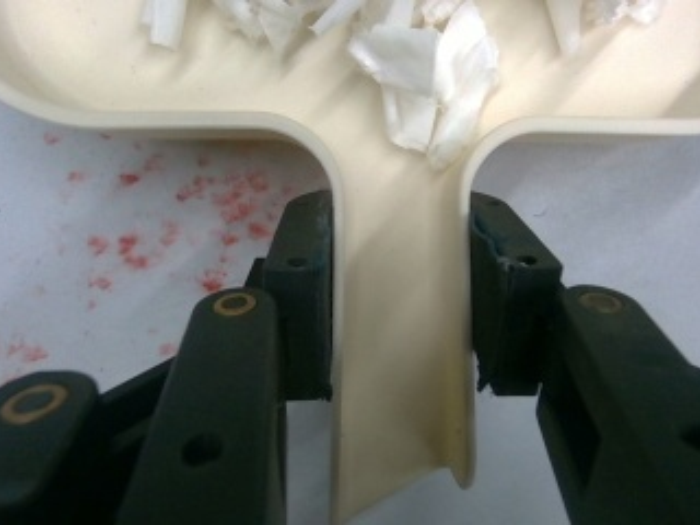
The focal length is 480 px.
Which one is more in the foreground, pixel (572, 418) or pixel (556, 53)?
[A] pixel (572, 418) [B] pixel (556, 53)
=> [A]
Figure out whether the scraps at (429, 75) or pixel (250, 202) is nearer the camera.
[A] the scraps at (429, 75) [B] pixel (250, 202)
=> [A]
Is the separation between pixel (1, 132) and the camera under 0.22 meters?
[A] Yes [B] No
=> [A]
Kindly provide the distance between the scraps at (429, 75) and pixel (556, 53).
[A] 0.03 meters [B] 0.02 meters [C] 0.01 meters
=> [A]
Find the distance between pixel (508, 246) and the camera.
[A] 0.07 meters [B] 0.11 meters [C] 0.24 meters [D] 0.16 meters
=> [A]
